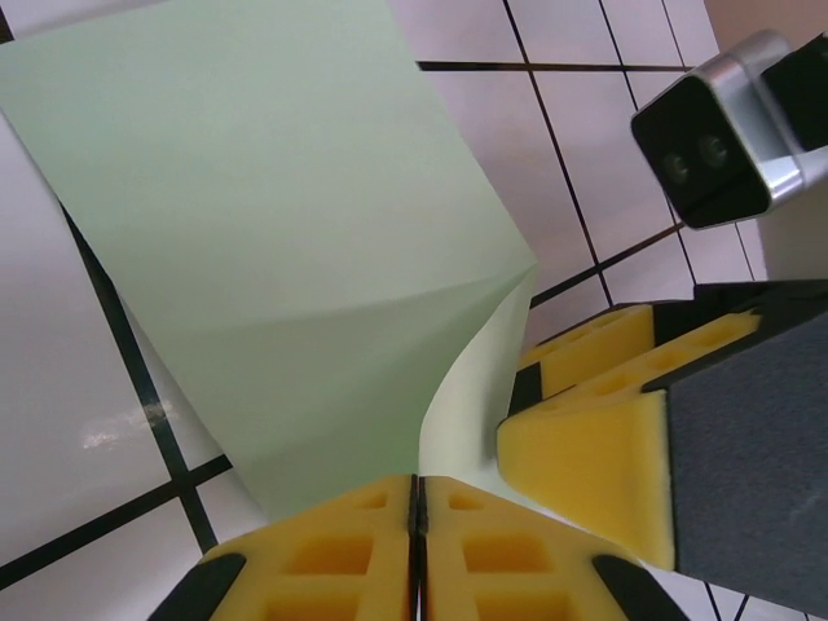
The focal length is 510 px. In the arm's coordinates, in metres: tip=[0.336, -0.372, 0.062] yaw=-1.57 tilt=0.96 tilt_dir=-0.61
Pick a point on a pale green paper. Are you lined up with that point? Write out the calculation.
Pale green paper: at (265, 175)
Spot straight below the gripper: (290, 486)
Gap right in the image ≈ -0.015 m
Gap up in the image ≈ 0.084 m
Image right, in the arm's axes = (cos(yaw), sin(yaw)) = (cos(-1.57), sin(-1.57)) = (0.001, -1.000)
Image up, in the arm's axes = (-sin(yaw), cos(yaw)) = (1.000, 0.001)
Move = gap right × image right + gap up × image up = -0.015 × (0.001, -1.000) + 0.084 × (1.000, 0.001) = (0.084, 0.015) m
Target = tip + move = (0.336, -0.372) + (0.084, 0.015) = (0.420, -0.357) m
Distance to move = √(0.084² + 0.015²) = 0.085 m
Lined up (within 0.02 m)? 0.085 ≥ 0.02, so no
